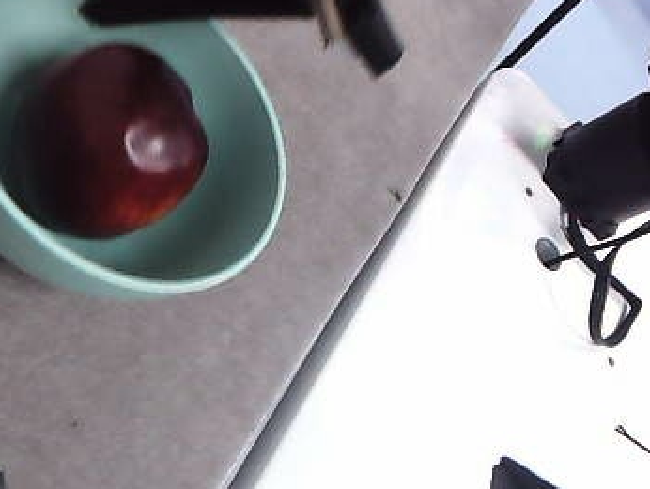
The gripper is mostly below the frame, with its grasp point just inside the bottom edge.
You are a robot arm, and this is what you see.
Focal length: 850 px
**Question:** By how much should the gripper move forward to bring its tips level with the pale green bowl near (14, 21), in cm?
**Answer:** 20.5 cm.

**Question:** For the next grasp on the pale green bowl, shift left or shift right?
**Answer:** Left.

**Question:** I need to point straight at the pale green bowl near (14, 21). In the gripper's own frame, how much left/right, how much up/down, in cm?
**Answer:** Left by 8.3 cm and up by 5.1 cm.

